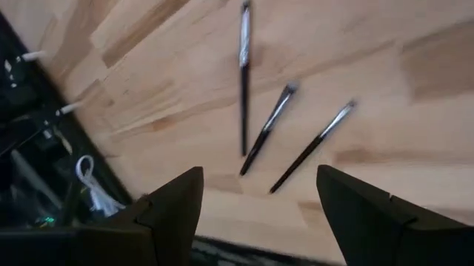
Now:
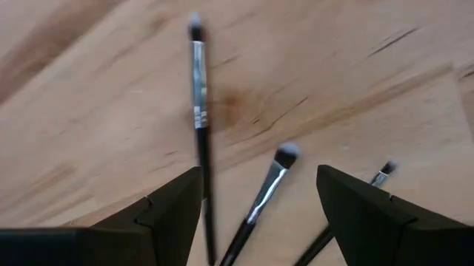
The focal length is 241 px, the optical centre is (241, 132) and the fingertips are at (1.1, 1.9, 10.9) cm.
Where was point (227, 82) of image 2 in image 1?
[260, 39]
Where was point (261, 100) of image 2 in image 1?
[278, 52]
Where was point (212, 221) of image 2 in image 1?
[246, 124]
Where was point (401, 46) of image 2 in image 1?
[362, 27]
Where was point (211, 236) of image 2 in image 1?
[244, 135]
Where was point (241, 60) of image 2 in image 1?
[268, 26]
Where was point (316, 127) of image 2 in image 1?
[309, 73]
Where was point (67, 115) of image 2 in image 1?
[173, 49]
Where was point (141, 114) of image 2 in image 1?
[211, 54]
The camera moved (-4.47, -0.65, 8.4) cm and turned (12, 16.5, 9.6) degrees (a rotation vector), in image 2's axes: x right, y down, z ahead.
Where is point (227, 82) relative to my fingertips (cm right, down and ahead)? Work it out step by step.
Match in image 1: (260, 39)
Lens distortion: small
With the camera's turn undone = (260, 39) rotated by (-12, -16.5, -9.6) degrees = (179, 96)
Disparity in x = 179 − 227 = -48 px
Pixels from centre = 179 − 241 = -62 px
Depth = (focal length × move right − pixels from centre × move ahead) / disparity = (241 × (-4.47) − (-62) × 8.4) / (-48) = (-1077.27 − (-520.8)) / (-48) = -556.47 / (-48) = 11.6 cm
Right of the camera = (x − centre x) × depth / focal length = (227 − 241) × 11.6 / 241 = -0.7 cm
Down from the camera = (y − centre y) × depth / focal length = (82 − 132) × 11.6 / 241 = -2.4 cm
From the fingertips = (right, down, depth) − fingertips = (-0.7, -2.4, 11.6) − (1.1, 1.9, 10.9) = (-1.8, -4.3, 0.7) cm
Between the fingers? no
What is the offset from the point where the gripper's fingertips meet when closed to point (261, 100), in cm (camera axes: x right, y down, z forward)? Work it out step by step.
Match in image 1: (278, 52)
Lens distortion: small
With the camera's turn undone = (278, 52) rotated by (-12, -16.5, -9.6) degrees = (199, 106)
Disparity in x = 199 − 261 = -62 px
Pixels from centre = 199 − 241 = -42 px
Depth = (focal length × move right − pixels from centre × move ahead) / disparity = (241 × (-4.47) − (-42) × 8.4) / (-62) = (-1077.27 − (-352.8)) / (-62) = -724.47 / (-62) = 11.7 cm
Right of the camera = (x − centre x) × depth / focal length = (261 − 241) × 11.7 / 241 = 1.0 cm
Down from the camera = (y − centre y) × depth / focal length = (100 − 132) × 11.7 / 241 = -1.6 cm
From the fingertips = (right, down, depth) − fingertips = (1.0, -1.6, 11.7) − (1.1, 1.9, 10.9) = (-0.1, -3.5, 0.8) cm
Between the fingers? no
